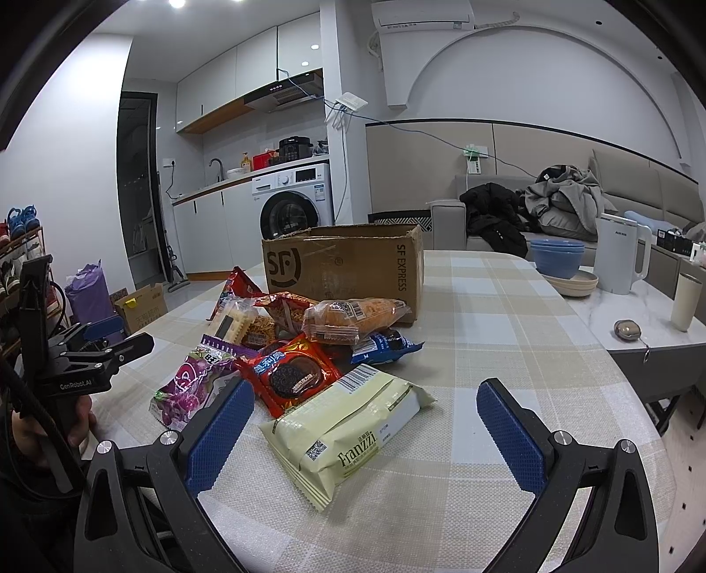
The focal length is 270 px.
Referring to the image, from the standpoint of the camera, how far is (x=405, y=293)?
0.336 m

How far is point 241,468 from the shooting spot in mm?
160

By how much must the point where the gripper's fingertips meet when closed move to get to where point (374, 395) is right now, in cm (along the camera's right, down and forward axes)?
(0.5, 3.0, 6.4)

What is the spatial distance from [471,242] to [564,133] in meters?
1.689

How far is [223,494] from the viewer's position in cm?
13.6

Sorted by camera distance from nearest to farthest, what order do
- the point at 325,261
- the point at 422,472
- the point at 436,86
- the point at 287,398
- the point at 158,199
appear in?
the point at 422,472 < the point at 287,398 < the point at 325,261 < the point at 436,86 < the point at 158,199

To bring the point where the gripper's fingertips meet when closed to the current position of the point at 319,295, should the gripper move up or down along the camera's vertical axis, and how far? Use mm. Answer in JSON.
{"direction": "up", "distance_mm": 51}

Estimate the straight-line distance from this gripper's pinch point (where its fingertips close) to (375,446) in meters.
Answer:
0.074

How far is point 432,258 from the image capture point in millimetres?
664

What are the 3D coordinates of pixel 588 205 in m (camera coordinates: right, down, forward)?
(1.530, -0.690, 1.290)

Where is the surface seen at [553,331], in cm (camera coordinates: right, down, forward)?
(25.4, 3.5, 30.2)

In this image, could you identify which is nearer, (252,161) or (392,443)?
(392,443)

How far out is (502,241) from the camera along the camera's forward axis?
144.3 centimetres

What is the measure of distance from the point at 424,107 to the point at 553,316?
2.399 m

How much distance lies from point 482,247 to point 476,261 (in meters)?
1.031

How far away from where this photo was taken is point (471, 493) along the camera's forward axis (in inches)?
5.29

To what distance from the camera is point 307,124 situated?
2163mm

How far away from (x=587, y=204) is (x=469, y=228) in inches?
36.90

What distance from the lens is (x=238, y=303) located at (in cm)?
31.7

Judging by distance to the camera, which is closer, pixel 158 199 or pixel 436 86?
pixel 436 86

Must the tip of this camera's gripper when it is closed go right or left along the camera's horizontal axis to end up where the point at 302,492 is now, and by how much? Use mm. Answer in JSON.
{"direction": "left", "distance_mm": 44}

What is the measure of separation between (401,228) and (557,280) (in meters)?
0.494

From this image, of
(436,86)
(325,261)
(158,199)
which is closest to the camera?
(325,261)

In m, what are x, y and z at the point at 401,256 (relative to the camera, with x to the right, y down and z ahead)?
(0.042, -0.059, 0.316)

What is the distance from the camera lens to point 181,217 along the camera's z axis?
2.435 meters

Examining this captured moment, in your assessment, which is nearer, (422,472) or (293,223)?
(422,472)

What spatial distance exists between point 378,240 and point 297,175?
188.5 centimetres
